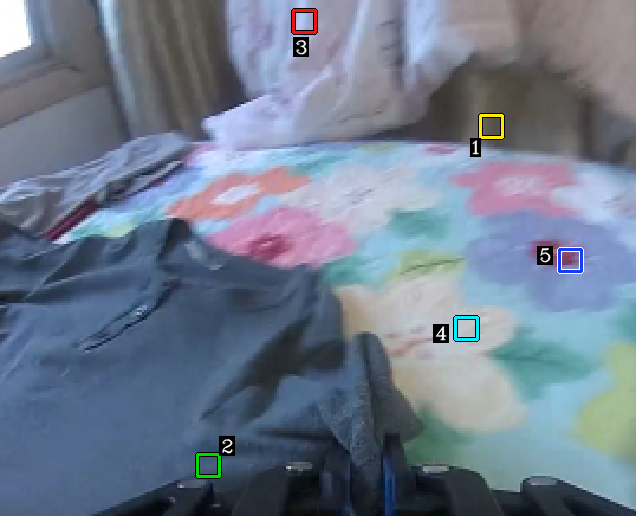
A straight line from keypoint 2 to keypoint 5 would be 334 mm long.
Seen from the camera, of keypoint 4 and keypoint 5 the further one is keypoint 5.
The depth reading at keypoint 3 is 763 mm.
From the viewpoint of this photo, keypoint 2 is 221 mm away.
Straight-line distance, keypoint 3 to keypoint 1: 395 mm.
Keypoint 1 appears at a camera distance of 871 mm.
